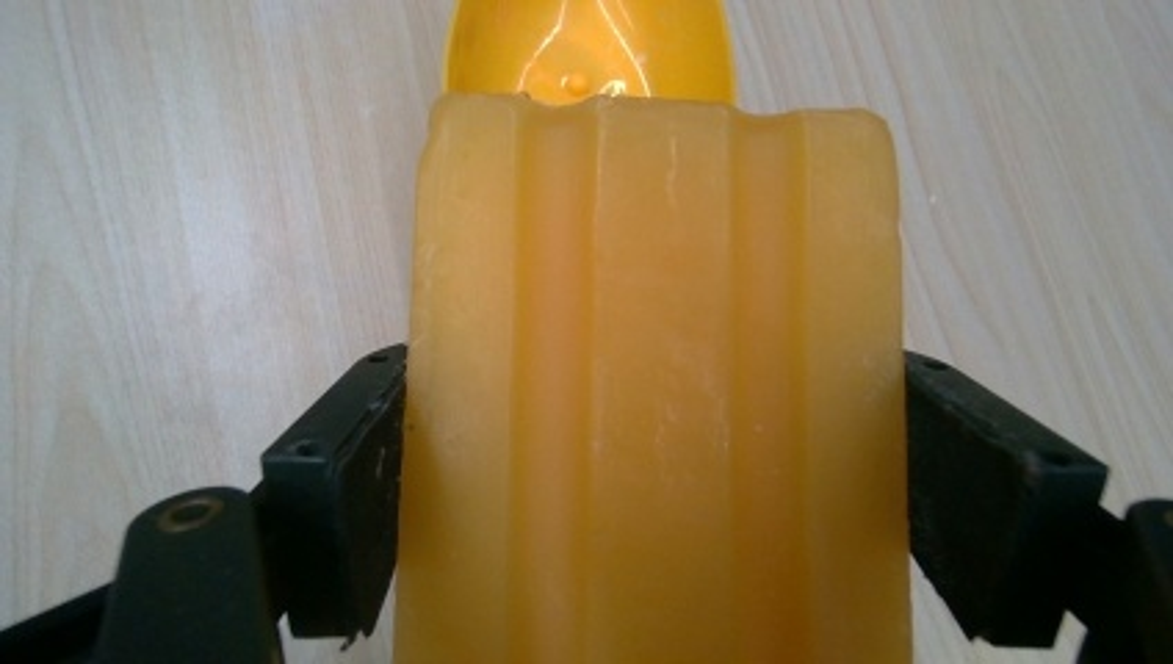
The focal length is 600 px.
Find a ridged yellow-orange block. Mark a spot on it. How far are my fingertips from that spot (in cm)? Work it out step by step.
Where the fingertips would meet: at (633, 366), depth ≈ 11.2 cm
Ridged yellow-orange block: at (659, 374), depth ≈ 7.9 cm
Forward = object depth - fingertip depth = 7.9 - 11.2 = -3.3 cm
Right of the fingertips ≈ 0.1 cm
Down from the fingertips ≈ -0.1 cm
Straight-line distance = √(forward² + right² + down²) = √((-3.3)² + 0.1² + (-0.1)²) = 3.3 cm
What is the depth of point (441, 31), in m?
0.213
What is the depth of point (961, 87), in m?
0.248
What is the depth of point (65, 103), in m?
0.188
